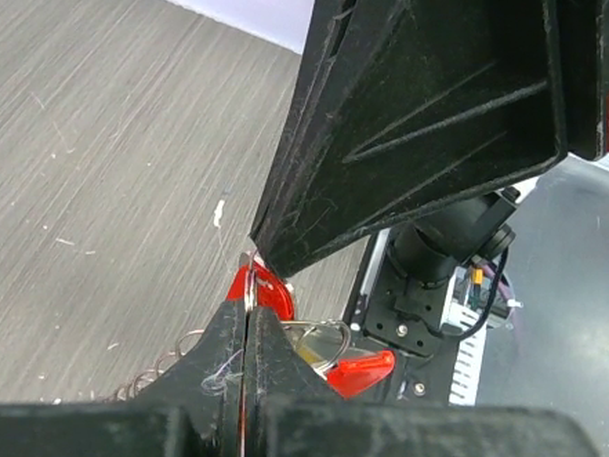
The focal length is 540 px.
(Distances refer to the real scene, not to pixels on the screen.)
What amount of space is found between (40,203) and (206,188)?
0.532 ft

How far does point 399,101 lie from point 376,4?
23 millimetres

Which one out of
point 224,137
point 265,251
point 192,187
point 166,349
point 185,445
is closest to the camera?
point 185,445

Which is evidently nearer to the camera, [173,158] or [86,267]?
[86,267]

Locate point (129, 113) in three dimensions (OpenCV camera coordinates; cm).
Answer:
(-19.3, -12.6, 58.4)

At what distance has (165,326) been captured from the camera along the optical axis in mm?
461

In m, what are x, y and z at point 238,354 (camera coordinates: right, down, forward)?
(-0.013, 0.025, 0.105)

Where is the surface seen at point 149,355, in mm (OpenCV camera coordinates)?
(-131, 107, 443)

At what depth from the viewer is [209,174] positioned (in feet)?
1.85

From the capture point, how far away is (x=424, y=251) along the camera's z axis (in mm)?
503

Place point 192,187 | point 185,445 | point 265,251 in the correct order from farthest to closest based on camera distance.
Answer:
point 192,187
point 265,251
point 185,445

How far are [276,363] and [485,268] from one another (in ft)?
1.68

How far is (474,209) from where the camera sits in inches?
17.22

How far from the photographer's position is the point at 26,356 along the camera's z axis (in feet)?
1.36

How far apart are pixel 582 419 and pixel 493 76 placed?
18.95 inches

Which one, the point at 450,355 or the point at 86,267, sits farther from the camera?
the point at 450,355

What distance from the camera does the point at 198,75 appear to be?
0.64 meters

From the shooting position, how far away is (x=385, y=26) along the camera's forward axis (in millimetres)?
112

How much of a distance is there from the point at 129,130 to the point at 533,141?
50.1 centimetres

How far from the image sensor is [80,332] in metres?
0.44

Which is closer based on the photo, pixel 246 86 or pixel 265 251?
pixel 265 251

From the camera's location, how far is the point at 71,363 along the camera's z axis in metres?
0.42

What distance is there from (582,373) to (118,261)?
0.45 metres
